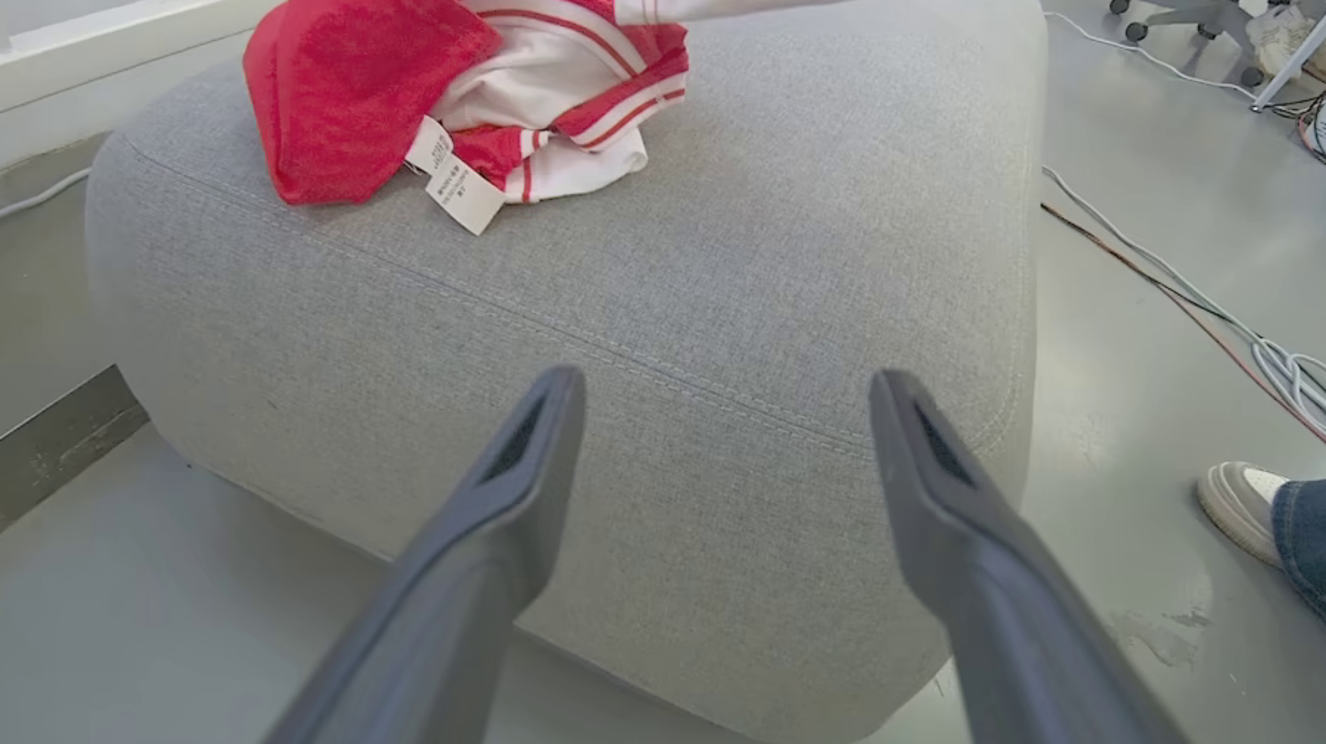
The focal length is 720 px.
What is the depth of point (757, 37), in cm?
54.2
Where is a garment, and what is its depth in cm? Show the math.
Location: (461, 31)
Endpoints: (244, 57), (685, 54)
Span in pixels = √((685 - 244)² + (57 - 54)²) = 441 px
Physical span ≈ 21.0 cm
Distance from the camera = focal length × physical span / span in pixels = 720 × 21.0 / 441 = 34.3 cm
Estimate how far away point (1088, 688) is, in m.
0.063
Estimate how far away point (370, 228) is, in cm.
34.4
